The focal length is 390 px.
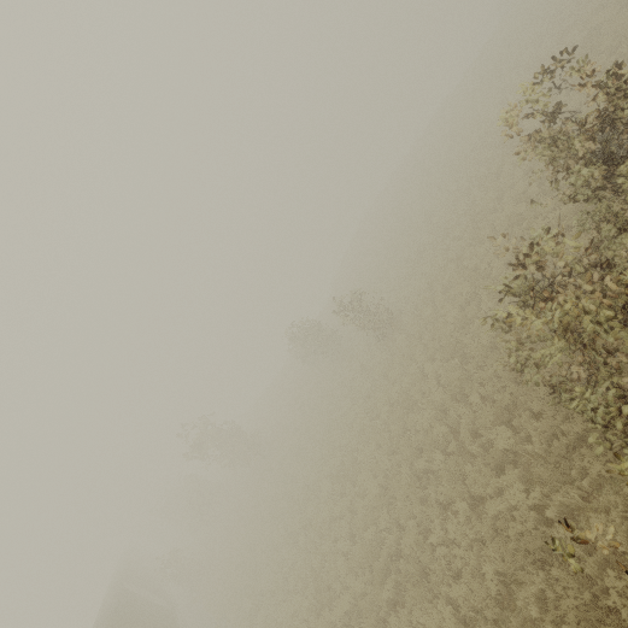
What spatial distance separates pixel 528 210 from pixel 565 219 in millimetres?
2430

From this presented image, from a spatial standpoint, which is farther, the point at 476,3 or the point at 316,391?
the point at 476,3

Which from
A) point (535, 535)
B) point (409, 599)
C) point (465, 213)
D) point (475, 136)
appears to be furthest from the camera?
point (475, 136)

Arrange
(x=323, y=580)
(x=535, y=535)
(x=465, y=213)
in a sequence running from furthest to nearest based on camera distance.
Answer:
(x=465, y=213), (x=323, y=580), (x=535, y=535)

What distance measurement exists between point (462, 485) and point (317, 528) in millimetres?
8116

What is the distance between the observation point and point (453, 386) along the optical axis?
12.3 m

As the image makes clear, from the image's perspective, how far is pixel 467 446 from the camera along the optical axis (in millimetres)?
10569

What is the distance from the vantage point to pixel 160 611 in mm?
21958

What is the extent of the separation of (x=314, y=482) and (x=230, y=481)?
2179cm

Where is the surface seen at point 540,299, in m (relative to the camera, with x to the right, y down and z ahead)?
(3.38, -0.23, 6.02)

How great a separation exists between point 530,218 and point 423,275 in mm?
6765

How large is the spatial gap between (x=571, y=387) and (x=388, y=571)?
7.35 meters

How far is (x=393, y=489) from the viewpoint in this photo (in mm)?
12110

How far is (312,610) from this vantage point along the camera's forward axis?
1266 cm

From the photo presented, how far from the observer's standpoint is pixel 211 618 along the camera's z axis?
836 inches

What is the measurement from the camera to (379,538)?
11784 mm

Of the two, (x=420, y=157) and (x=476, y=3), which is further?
(x=476, y=3)

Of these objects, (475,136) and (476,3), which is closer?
(475,136)

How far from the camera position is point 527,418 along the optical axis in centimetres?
929
